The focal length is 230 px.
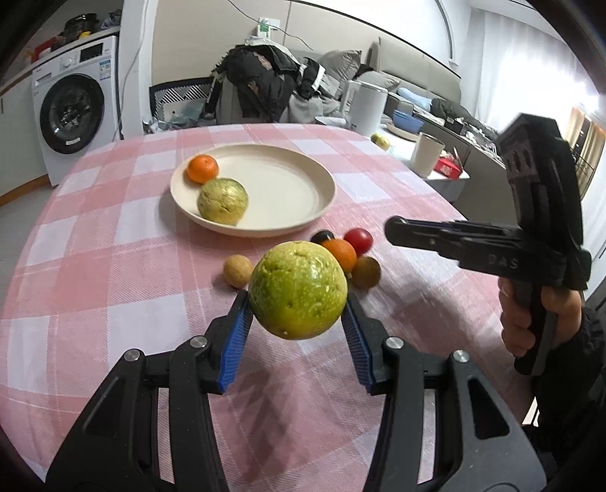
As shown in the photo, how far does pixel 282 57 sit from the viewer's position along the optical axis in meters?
1.215

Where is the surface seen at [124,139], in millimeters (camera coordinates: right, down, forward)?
(-1216, -695, 1196)

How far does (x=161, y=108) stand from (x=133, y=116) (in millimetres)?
906

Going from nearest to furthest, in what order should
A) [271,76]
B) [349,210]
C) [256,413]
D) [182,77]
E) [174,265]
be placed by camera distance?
[256,413], [174,265], [349,210], [271,76], [182,77]

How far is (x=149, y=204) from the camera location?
27.9 centimetres

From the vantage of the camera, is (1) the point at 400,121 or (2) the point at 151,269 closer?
(2) the point at 151,269

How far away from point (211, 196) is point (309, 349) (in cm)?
17.8

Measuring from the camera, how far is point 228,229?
229 mm

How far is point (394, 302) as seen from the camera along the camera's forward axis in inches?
9.02

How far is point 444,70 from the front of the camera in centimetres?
237.4

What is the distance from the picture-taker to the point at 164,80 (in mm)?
1720

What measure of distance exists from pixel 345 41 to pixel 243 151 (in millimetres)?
2767

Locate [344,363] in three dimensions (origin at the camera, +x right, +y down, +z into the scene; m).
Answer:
(0.040, 0.106, 0.173)

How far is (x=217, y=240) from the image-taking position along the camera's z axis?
256 millimetres

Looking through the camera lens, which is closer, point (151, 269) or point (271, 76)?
point (151, 269)

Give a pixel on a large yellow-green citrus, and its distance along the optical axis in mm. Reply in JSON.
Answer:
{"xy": [298, 290], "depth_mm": 97}

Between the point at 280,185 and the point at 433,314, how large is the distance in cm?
27.9

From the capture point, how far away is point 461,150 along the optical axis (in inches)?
45.19
